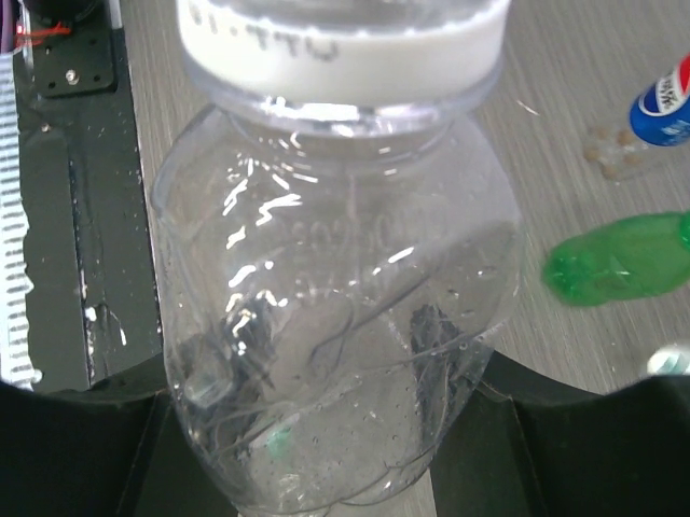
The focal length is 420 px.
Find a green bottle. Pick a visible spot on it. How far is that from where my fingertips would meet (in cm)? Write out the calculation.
Where the fingertips would meet: pixel (338, 309), depth ≈ 14.9 cm
Green bottle: pixel (636, 257), depth ≈ 26.9 cm
Forward = object depth - fingertip depth = 26.9 - 14.9 = 12.0 cm
Right of the fingertips ≈ 18.9 cm
Down from the fingertips ≈ -1.8 cm
Straight-line distance = sqrt(forward^2 + right^2 + down^2) = sqrt(12.0^2 + 18.9^2 + (-1.8)^2) = 22.5 cm
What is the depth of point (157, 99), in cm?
39.5
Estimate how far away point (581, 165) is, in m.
0.403
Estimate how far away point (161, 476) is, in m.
0.068
